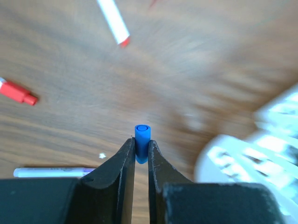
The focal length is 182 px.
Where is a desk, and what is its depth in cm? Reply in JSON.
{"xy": [209, 70], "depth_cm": 22.1}
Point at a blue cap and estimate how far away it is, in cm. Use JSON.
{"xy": [143, 133], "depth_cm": 13.1}
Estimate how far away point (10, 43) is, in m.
0.188
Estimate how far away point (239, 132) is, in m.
0.251
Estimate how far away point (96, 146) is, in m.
0.232
